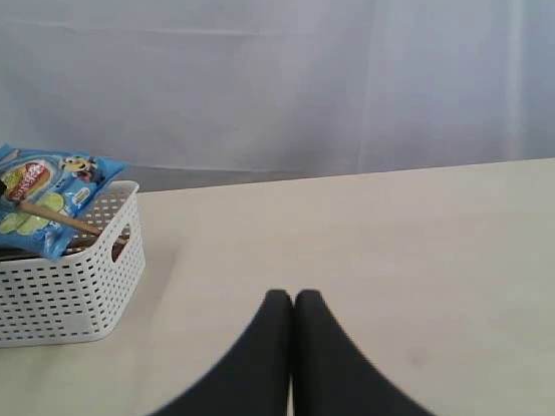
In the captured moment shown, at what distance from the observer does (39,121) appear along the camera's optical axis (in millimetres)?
776

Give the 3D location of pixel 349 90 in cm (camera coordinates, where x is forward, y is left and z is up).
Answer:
(77.5, -11.4, 18.5)

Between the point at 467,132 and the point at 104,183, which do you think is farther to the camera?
the point at 467,132

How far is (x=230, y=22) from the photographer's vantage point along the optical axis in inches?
28.19

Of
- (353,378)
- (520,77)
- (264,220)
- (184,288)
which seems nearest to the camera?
(353,378)

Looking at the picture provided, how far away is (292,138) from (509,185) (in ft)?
1.107

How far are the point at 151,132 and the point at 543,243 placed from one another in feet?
1.900

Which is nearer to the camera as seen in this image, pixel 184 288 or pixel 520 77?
pixel 184 288

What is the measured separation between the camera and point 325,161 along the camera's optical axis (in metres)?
0.841

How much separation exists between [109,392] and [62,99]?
1.729 feet

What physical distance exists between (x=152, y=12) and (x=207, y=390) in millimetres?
721

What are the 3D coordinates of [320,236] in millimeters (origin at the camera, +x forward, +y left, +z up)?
(561, -49, -32)

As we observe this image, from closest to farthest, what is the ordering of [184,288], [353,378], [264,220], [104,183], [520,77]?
[353,378] < [104,183] < [184,288] < [264,220] < [520,77]

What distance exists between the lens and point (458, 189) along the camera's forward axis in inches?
25.09

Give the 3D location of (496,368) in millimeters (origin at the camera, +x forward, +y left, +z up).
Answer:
(366, -160, -117)

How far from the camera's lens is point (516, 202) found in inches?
23.37

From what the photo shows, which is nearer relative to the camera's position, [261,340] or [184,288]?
[261,340]

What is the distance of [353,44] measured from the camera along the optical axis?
73.8 cm

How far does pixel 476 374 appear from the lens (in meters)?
0.363

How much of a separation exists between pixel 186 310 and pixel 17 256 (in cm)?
14.8

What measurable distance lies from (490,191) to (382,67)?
0.850ft

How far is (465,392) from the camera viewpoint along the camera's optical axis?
13.73 inches

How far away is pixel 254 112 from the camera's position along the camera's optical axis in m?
0.789
